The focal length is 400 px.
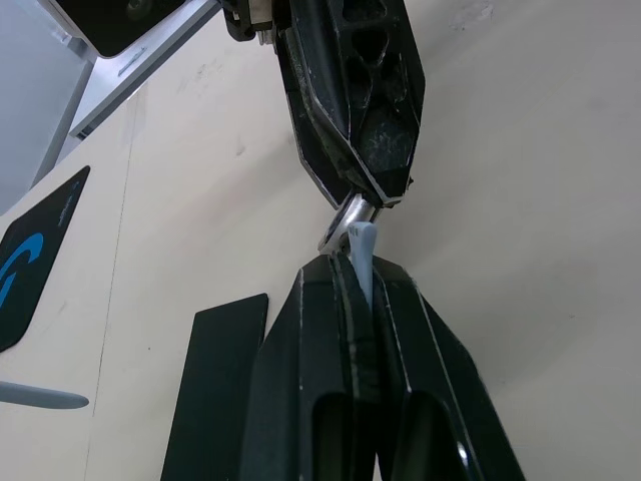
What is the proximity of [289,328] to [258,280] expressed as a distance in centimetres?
16.7

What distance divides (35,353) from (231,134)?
0.27 metres

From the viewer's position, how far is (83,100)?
857 millimetres

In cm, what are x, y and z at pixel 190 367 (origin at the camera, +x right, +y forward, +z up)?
(-6.9, 22.2, -7.3)

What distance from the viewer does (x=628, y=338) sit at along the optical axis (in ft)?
0.38

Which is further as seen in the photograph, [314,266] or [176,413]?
[176,413]

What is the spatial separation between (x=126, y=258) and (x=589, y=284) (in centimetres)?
33.6

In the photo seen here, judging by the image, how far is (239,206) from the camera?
0.28 m

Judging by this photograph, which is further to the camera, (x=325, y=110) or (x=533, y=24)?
(x=533, y=24)

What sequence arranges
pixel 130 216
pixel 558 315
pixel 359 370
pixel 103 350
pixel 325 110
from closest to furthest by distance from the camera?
pixel 359 370 → pixel 325 110 → pixel 558 315 → pixel 103 350 → pixel 130 216

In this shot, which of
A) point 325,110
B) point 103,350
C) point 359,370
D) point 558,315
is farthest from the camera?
point 103,350

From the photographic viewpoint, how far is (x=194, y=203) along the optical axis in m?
0.32

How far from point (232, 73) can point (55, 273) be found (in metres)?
0.29

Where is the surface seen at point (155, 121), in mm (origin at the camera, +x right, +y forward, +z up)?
(-196, 492, 144)

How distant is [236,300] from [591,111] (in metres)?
0.20

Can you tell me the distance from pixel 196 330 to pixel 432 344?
196 millimetres

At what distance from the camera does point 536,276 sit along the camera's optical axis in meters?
0.14

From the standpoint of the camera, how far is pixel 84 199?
50.2 centimetres

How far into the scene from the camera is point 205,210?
0.992 feet

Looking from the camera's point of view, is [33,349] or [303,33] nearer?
[303,33]

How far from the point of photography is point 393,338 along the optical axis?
6.2 centimetres

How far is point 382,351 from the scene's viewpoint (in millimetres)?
63

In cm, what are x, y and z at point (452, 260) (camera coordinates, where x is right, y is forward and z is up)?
(5.6, 16.0, -0.9)
